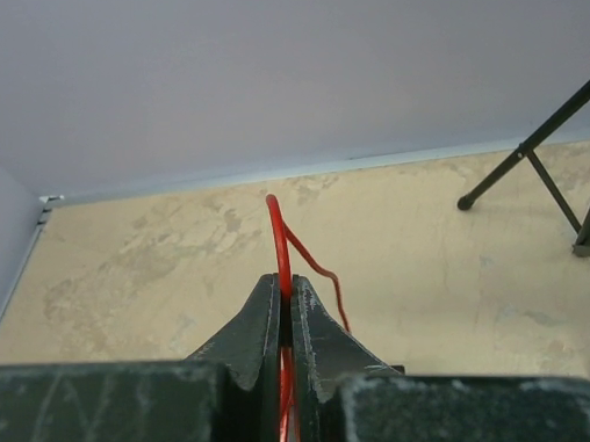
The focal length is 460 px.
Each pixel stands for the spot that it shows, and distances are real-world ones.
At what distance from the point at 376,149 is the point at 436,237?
18.1 centimetres

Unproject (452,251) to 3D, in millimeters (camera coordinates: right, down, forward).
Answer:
(206, 40, 599)

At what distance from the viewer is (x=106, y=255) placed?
2.536ft

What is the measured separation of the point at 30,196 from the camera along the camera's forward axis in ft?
3.014

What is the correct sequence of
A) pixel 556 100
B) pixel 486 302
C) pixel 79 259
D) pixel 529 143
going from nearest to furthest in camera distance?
pixel 529 143 < pixel 486 302 < pixel 556 100 < pixel 79 259

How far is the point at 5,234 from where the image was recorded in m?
0.854

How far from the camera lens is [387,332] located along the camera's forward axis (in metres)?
0.563

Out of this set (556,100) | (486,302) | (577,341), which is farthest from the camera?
(556,100)

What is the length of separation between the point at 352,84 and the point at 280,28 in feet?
0.409

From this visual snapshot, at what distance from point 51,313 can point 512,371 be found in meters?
0.828

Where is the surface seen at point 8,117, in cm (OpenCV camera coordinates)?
(-47.5, -17.1, 75.0)

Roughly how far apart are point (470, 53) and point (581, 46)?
0.419 ft

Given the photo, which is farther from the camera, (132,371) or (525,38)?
(525,38)

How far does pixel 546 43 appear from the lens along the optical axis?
55.8 centimetres

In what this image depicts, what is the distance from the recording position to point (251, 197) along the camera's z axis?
75.2cm

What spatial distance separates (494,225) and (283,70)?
1.147 ft

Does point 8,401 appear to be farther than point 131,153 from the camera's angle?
No

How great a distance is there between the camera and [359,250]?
0.640 meters

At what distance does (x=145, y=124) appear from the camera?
73.4 cm

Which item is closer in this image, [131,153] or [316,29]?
[316,29]

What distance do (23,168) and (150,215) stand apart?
28.2cm

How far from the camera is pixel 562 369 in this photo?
1.593ft

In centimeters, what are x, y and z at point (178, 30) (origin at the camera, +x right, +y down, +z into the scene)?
(-15.1, -24.7, 59.3)
